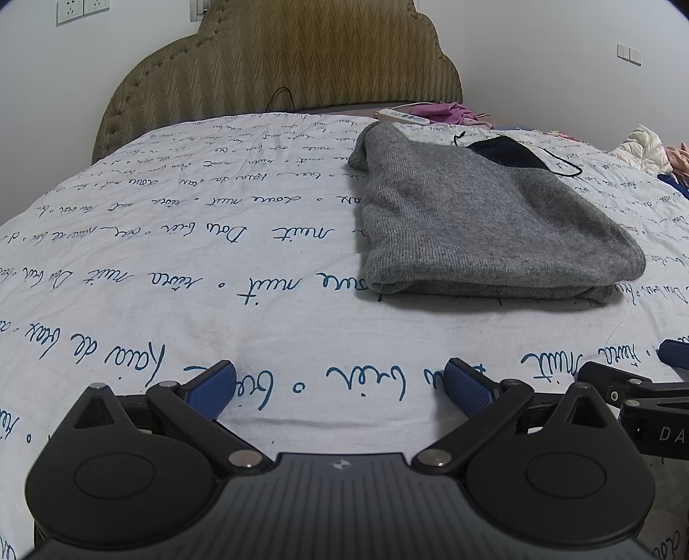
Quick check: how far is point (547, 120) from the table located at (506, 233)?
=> No table in view
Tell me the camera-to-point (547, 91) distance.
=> 143 cm
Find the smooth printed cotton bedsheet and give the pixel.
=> (181, 259)
